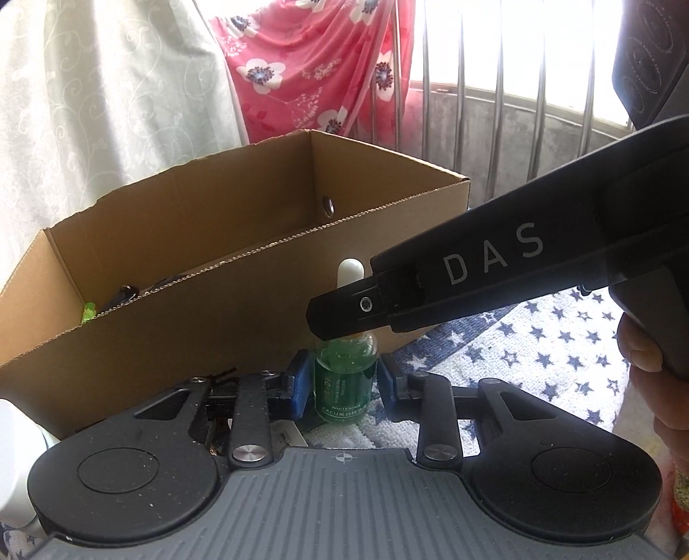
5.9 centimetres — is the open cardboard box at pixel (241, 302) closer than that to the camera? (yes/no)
no
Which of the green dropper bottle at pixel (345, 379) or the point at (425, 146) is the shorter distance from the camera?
The green dropper bottle at pixel (345, 379) is closer to the camera.
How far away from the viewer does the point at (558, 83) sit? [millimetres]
568 millimetres.
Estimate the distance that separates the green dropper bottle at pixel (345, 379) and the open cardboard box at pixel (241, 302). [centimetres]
Just about 5.0 centimetres.
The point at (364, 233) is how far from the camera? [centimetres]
That's 13.3 centimetres.
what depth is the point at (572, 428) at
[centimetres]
Looks like 6.0 centimetres.
